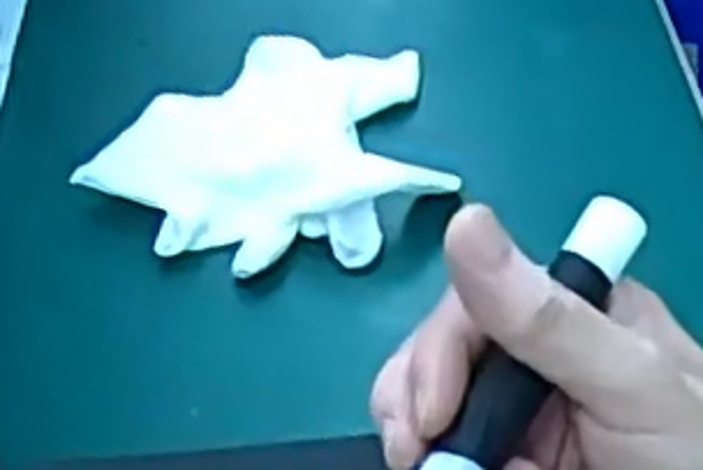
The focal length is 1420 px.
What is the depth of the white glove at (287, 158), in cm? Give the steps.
Endpoints: (70, 180), (460, 180)
Actual size ≈ 15.6 cm
Size in the image = 460 - 70 = 390 px
Depth = focal length * actual size / size in the image = 1420 * 15.6 / 390 = 56.8 cm
